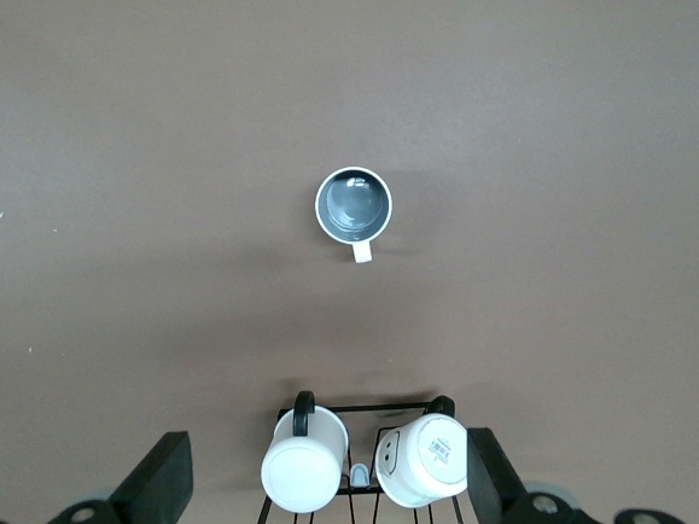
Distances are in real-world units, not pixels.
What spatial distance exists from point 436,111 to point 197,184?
0.315 metres

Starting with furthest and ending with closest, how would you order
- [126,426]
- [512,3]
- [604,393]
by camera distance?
[126,426], [604,393], [512,3]

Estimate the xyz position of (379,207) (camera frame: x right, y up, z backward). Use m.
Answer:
(0.038, 0.068, -0.582)

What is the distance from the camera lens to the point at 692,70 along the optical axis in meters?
0.548

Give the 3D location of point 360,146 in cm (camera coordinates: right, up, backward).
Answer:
(1.4, 14.4, -58.6)

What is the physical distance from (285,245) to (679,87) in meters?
0.521

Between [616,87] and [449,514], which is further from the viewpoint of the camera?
[449,514]

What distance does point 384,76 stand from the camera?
22.38 inches

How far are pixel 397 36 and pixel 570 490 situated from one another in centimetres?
66.0

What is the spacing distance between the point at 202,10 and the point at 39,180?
0.304m

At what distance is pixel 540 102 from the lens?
0.564m

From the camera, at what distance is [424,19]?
55.4 cm

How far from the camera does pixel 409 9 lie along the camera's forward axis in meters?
0.552

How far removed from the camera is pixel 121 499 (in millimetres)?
116

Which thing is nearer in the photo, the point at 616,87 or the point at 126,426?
the point at 616,87

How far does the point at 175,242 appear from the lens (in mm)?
619

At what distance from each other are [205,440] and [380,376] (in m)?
0.269

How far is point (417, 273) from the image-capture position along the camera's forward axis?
0.611 m

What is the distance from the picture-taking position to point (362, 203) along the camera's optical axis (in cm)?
58.5

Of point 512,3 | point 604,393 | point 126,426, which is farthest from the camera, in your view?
point 126,426

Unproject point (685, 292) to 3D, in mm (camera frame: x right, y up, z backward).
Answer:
(440, -40, -596)

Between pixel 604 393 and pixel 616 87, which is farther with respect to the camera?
pixel 604 393

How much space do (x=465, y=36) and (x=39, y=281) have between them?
2.094ft
